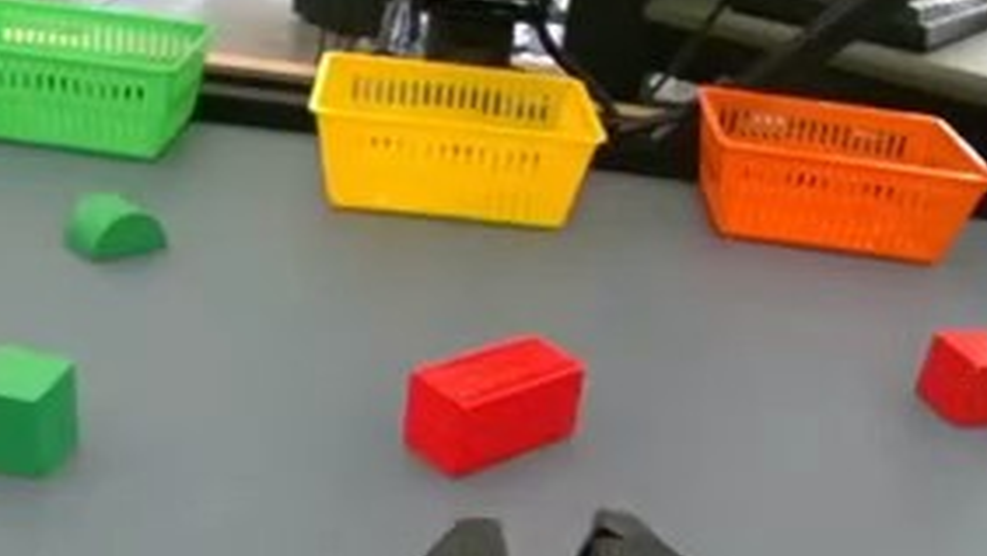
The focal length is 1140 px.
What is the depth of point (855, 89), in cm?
76.6
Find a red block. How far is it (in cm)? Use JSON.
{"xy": [491, 403], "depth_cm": 38.6}
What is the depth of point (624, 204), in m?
0.664
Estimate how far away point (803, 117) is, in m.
0.678
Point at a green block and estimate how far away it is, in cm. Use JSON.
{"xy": [19, 386], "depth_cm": 35.6}
